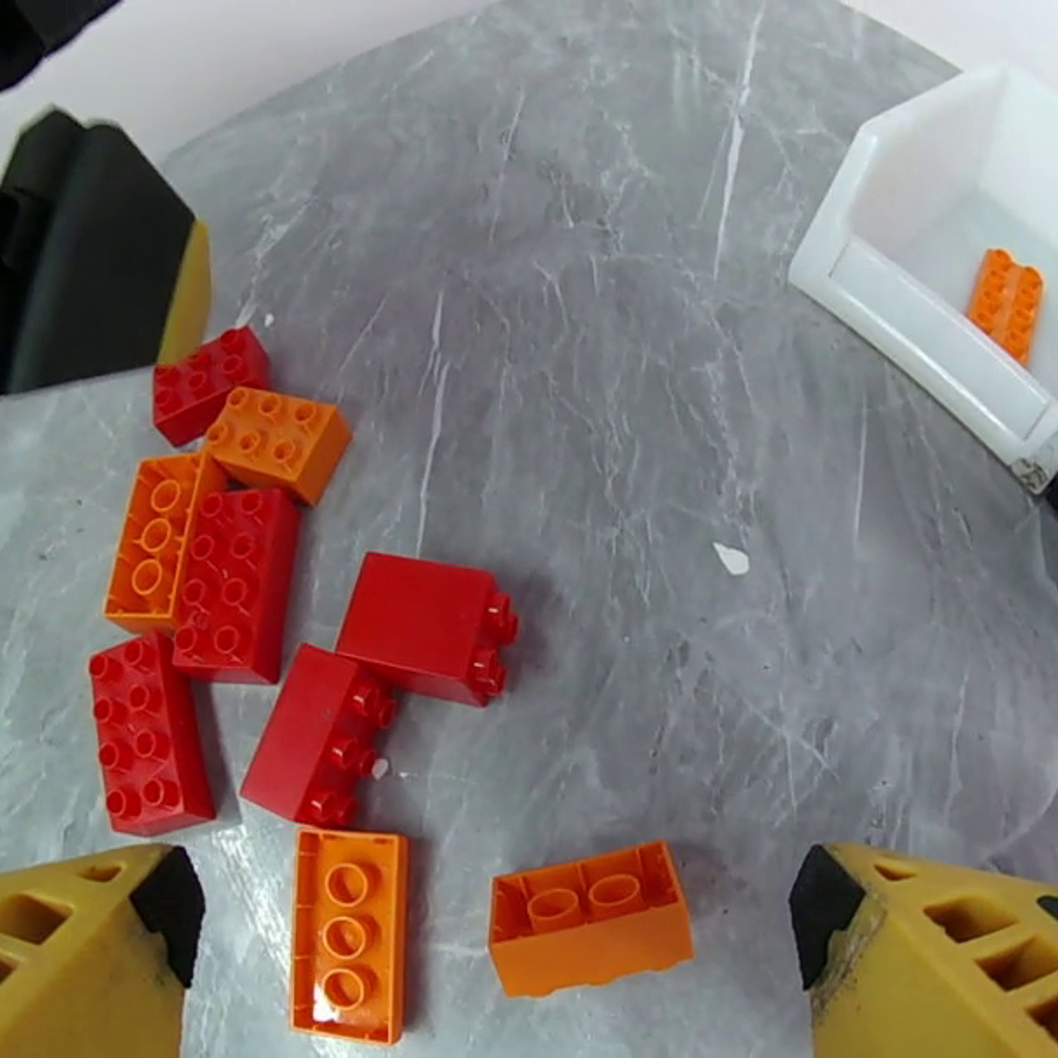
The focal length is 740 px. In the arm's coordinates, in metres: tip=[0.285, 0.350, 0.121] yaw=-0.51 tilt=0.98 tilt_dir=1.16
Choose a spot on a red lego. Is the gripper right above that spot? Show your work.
Red lego: at (430, 625)
Spot straight below the gripper: (551, 896)
Error right in the image: about -0.029 m
Error up in the image: about 0.073 m
Image right, in the arm's axes = (cos(yaw), sin(yaw)) = (cos(-0.51), sin(-0.51)) = (0.873, -0.488)
Image up, in the arm's axes = (-sin(yaw), cos(yaw)) = (0.488, 0.873)
Move = error right * image right + error up * image up = -0.029 * (0.873, -0.488) + 0.073 * (0.488, 0.873) = (0.010, 0.078) m
Goal = tip + move = (0.285, 0.350) + (0.010, 0.078) = (0.295, 0.428) m
Length of the move = sqrt(0.010^2 + 0.078^2) = 0.079 m
Lined up (within 0.02 m)? 0.079 >= 0.02, so no
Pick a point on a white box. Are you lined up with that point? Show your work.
White box: at (982, 162)
Spot straight below the gripper: (551, 896)
Error right in the image: about 0.236 m
Error up in the image: about 0.281 m
Image right, in the arm's axes = (cos(yaw), sin(yaw)) = (cos(-0.51), sin(-0.51)) = (0.873, -0.488)
Image up, in the arm's axes = (-sin(yaw), cos(yaw)) = (0.488, 0.873)
Move = error right * image right + error up * image up = 0.236 * (0.873, -0.488) + 0.281 * (0.488, 0.873) = (0.343, 0.130) m
Goal = tip + move = (0.285, 0.350) + (0.343, 0.130) = (0.628, 0.480) m
Length of the move = sqrt(0.343^2 + 0.130^2) = 0.367 m
Lined up (within 0.02 m)? 0.367 >= 0.02, so no
